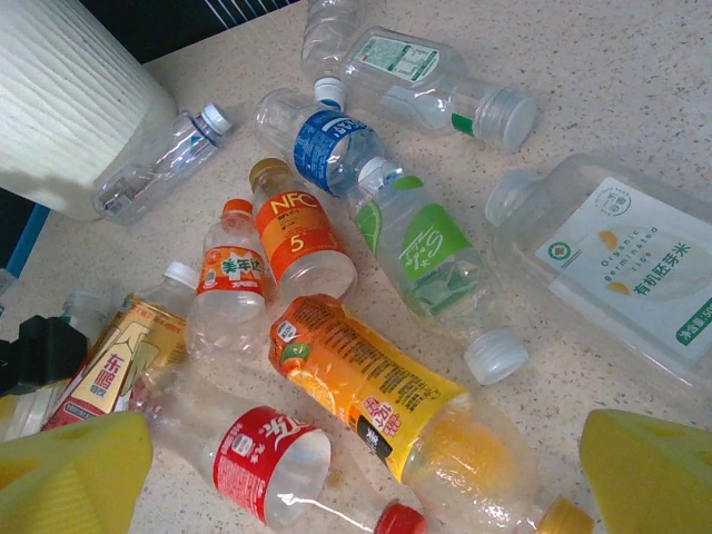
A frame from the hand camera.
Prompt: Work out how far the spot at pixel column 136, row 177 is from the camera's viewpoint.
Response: 47.9 centimeters

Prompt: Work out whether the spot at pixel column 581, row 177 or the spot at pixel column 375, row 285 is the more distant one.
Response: The spot at pixel column 375, row 285

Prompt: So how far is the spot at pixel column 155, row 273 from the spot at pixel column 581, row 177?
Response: 41.7 centimeters

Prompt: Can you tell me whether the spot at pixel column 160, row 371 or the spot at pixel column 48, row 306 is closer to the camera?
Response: The spot at pixel column 160, row 371

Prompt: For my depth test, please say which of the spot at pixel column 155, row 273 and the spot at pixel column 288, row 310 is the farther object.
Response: The spot at pixel column 155, row 273

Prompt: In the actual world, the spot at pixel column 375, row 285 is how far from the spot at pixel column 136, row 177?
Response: 31.6 centimeters

